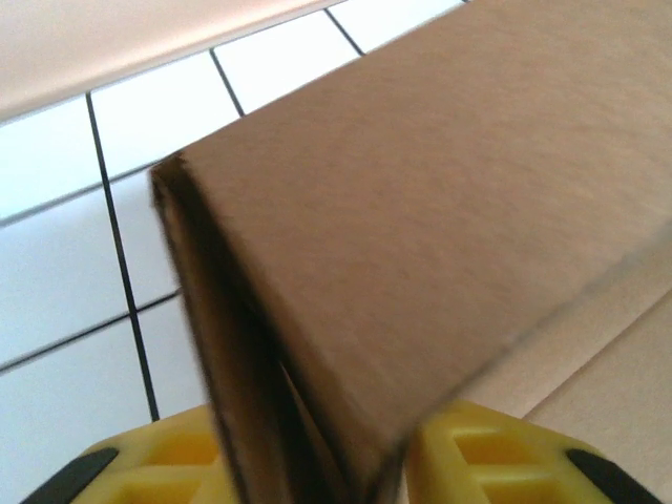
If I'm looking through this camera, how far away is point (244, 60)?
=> roughly 0.317 m
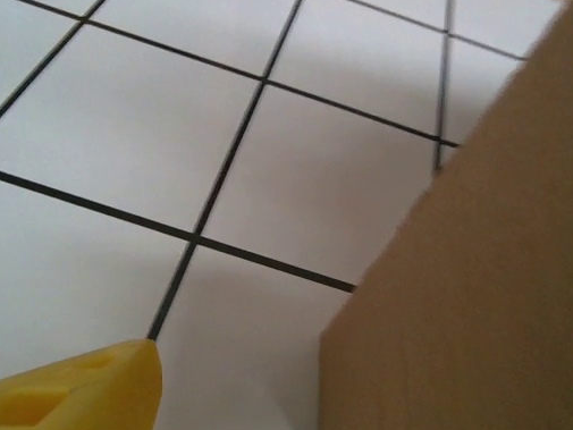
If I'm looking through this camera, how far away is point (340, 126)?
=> roughly 0.230 m
